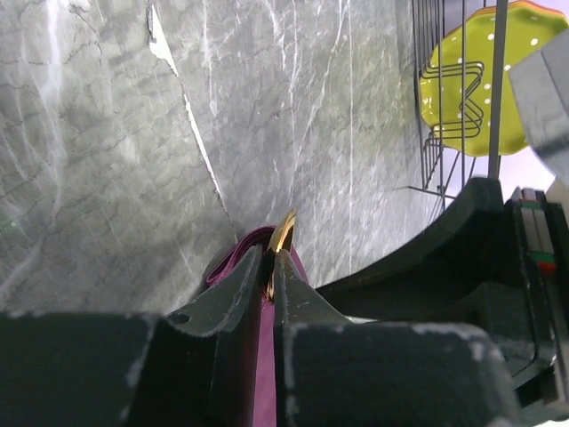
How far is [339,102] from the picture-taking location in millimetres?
300

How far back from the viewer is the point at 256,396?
0.203 m

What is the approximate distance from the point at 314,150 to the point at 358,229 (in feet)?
0.420

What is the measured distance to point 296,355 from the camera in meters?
0.037

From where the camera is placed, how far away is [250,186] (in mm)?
206

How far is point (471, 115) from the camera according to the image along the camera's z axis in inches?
19.28

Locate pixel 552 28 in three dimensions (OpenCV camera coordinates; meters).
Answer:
(0.331, -0.230, 0.424)

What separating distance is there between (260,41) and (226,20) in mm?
30

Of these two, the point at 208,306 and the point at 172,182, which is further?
the point at 172,182

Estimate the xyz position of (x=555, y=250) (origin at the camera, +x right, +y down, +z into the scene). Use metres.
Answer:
(0.090, 0.012, 0.114)

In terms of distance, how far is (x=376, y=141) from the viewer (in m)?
0.389

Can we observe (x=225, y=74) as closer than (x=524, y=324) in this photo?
No

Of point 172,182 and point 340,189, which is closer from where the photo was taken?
point 172,182

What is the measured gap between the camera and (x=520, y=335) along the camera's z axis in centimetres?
9.7

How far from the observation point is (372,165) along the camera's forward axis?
0.383 metres

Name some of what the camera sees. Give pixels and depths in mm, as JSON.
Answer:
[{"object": "dish rack", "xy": [426, 133], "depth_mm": 581}]

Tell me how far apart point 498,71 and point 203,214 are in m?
0.460

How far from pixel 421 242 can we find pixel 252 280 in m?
0.087
